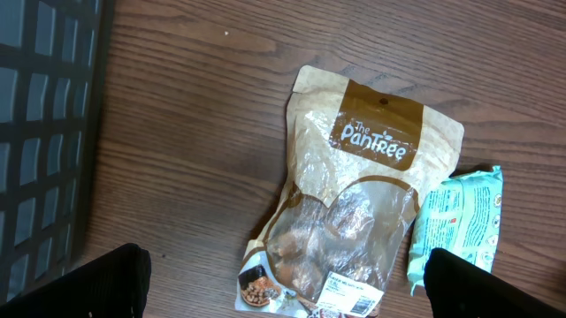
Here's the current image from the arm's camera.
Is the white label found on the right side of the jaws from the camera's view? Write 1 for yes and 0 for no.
1
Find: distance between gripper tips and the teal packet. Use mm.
about 223 millimeters
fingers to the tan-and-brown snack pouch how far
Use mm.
about 162 millimeters
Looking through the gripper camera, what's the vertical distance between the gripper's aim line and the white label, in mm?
down: 145 millimeters
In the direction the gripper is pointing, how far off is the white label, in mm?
about 100 millimeters
